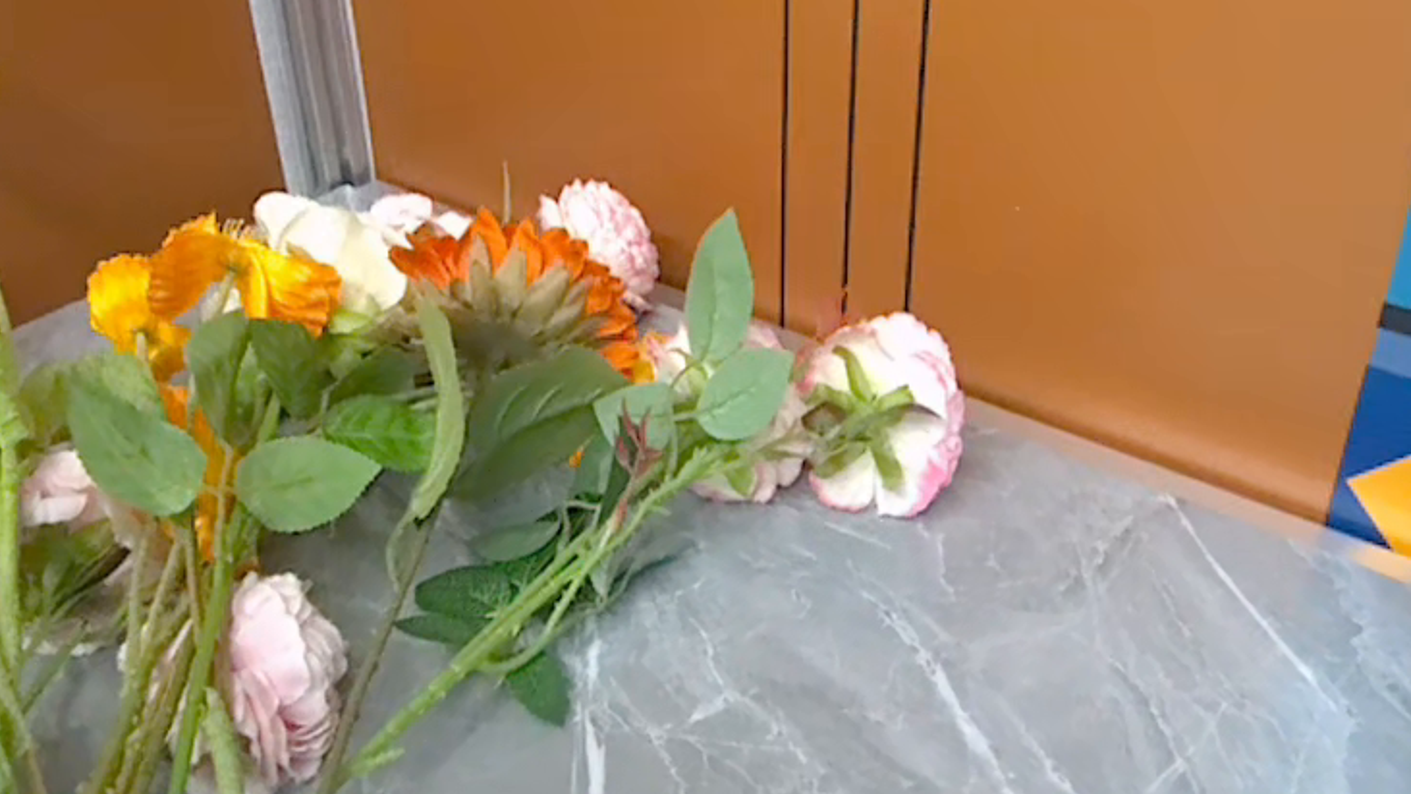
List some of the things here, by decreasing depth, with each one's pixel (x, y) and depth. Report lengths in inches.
- artificial flower: [616, 236], 24.0 in
- artificial flower: [354, 248], 20.6 in
- artificial flower: [124, 308], 20.5 in
- artificial flower: [883, 400], 19.9 in
- artificial flower: [510, 296], 19.6 in
- artificial flower: [275, 284], 19.5 in
- artificial flower: [197, 255], 19.2 in
- artificial flower: [284, 661], 15.8 in

